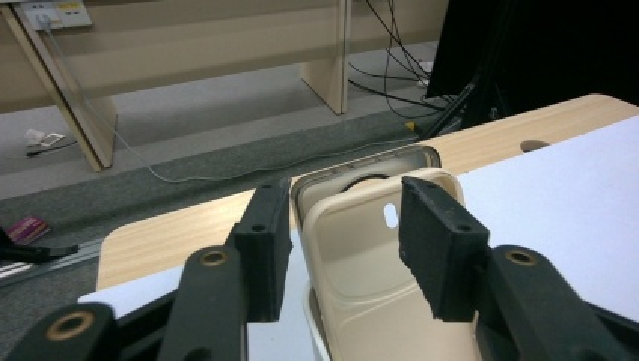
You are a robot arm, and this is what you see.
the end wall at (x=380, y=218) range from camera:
0.155 meters
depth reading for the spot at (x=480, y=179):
0.368 meters
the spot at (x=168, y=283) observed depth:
0.275 meters
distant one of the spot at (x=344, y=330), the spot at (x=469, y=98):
The spot at (x=469, y=98)
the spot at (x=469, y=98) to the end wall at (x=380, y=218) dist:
1.443 meters
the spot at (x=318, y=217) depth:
0.142 meters
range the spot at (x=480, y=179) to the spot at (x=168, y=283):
0.336 meters
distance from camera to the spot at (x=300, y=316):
0.258 meters
